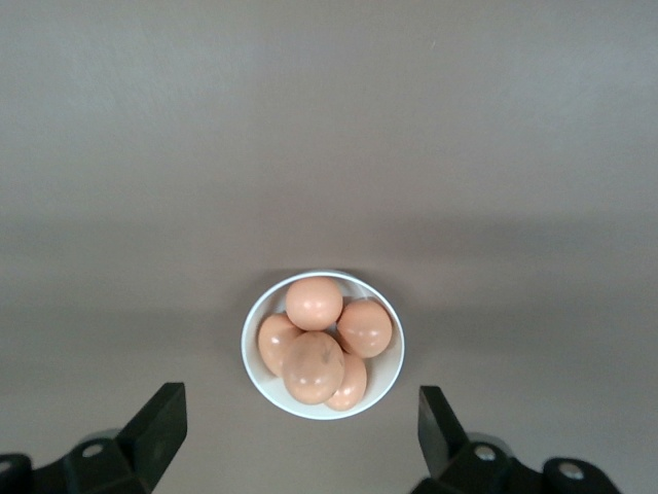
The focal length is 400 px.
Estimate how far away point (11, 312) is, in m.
0.334
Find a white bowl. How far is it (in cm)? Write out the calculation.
Pixel: (382, 367)
Edges: (242, 345), (403, 345)
Apparent size = 403 - 242 = 161 px
Actual size ≈ 11.9 cm
Depth = focal length × actual size / apparent size = 400 × 11.9 / 161 = 29.6 cm
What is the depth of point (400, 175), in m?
0.303
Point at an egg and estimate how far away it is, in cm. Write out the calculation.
Pixel: (314, 362)
Edges: (313, 331), (313, 403)
Apparent size = 403 - 331 = 72 px
Actual size ≈ 4.6 cm
Depth = focal length × actual size / apparent size = 400 × 4.6 / 72 = 25.6 cm
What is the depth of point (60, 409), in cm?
35.7
